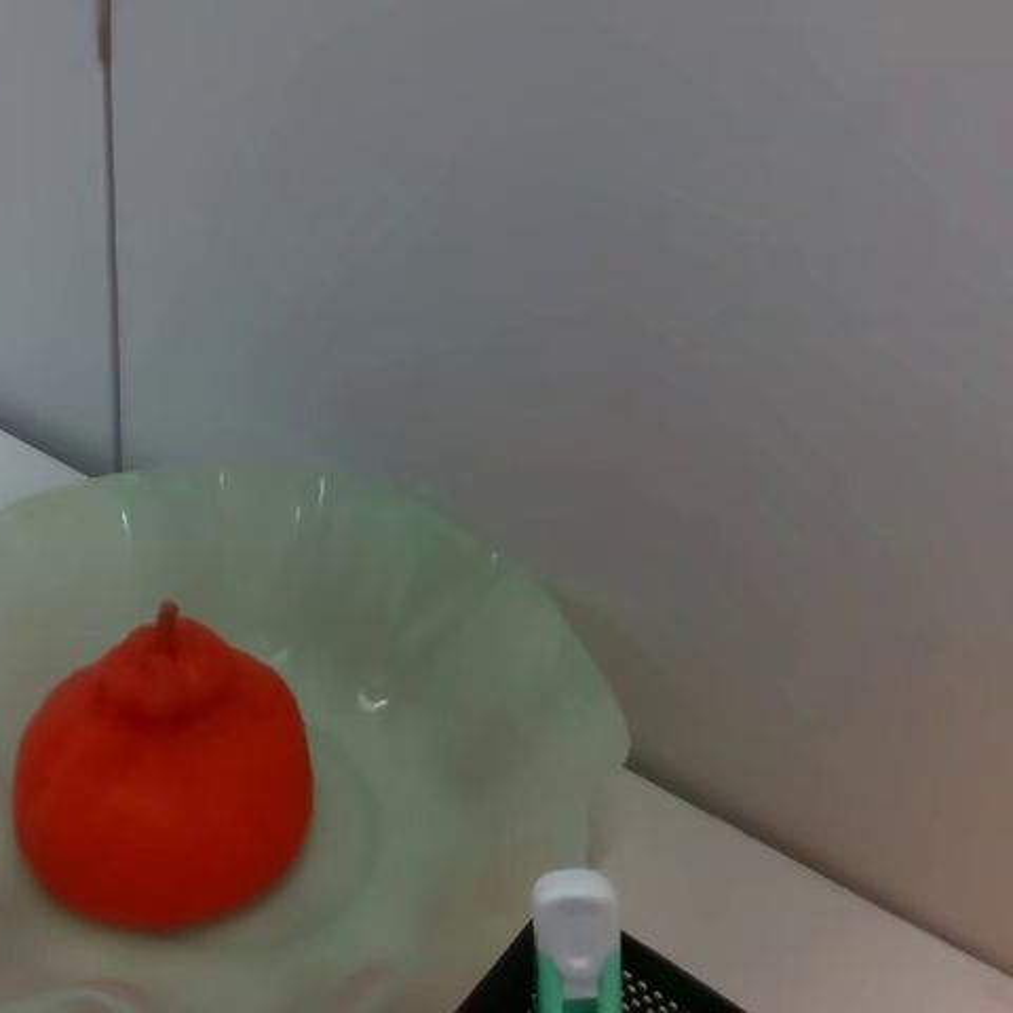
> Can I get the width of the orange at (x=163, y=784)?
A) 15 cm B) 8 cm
B
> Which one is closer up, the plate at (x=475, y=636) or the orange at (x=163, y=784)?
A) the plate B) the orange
B
